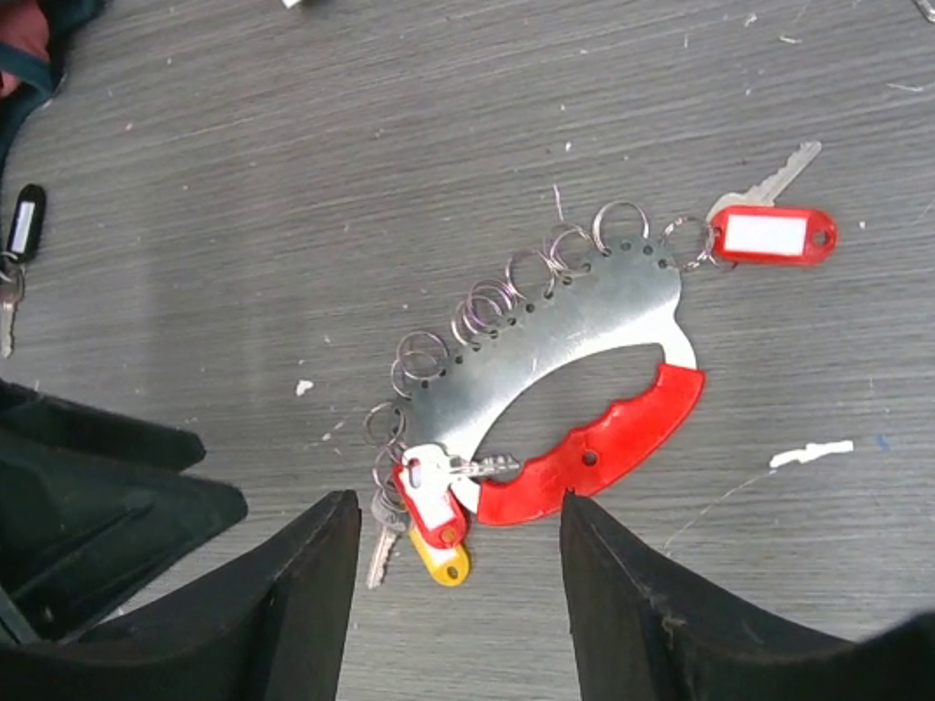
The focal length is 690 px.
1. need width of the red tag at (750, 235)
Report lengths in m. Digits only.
0.022
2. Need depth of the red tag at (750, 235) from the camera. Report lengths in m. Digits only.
0.275
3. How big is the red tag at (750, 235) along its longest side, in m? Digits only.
0.046
